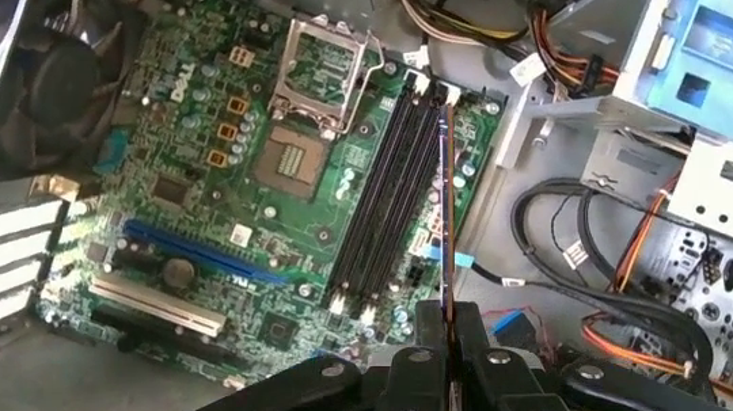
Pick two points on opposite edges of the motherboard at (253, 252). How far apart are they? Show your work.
Real span ≈ 24.3 cm
Opposite edges: (209, 378), (333, 29)
Span in the image = sqrt((333 - 209)^2 + (378 - 29)^2) = 370 px
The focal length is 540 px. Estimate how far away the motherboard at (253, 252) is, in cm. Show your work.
Distance = focal length * real span / span in the image = 540 * 24.3 / 370 = 35.5 cm
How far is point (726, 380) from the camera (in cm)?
28.1
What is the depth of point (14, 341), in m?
0.327
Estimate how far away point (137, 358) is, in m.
0.355
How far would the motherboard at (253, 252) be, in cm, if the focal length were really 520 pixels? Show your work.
Distance = focal length * real span / span in the image = 520 * 24.3 / 370 = 34.2 cm
